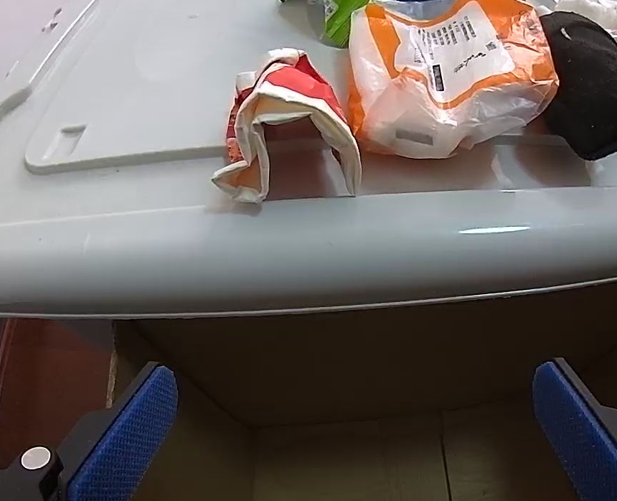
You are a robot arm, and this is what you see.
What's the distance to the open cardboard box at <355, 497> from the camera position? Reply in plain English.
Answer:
Depth: 15.7 in.
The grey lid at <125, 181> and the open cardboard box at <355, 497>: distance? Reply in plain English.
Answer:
Somewhere around 14.8 in.
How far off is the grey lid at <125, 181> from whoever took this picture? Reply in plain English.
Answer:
7.4 in, roughly.
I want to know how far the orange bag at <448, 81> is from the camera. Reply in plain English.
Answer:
The camera is 6.4 in from the orange bag at <448, 81>.
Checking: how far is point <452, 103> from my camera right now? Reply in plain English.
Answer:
It's roughly 6.0 in from the lens.
